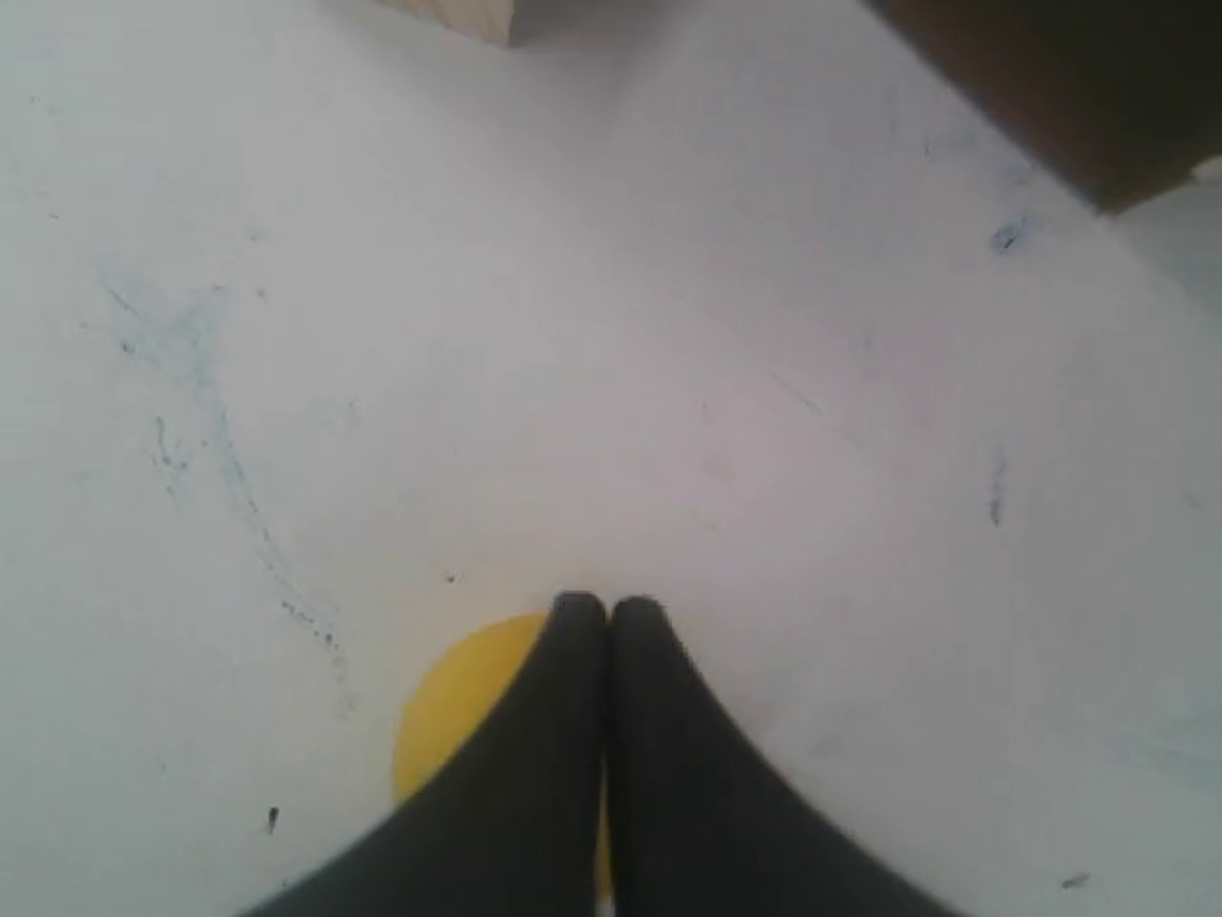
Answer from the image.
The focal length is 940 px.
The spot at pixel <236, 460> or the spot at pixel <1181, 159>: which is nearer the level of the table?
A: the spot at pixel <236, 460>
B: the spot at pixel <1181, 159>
A
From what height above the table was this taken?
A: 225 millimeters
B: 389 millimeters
A
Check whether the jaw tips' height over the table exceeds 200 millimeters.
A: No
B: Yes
A
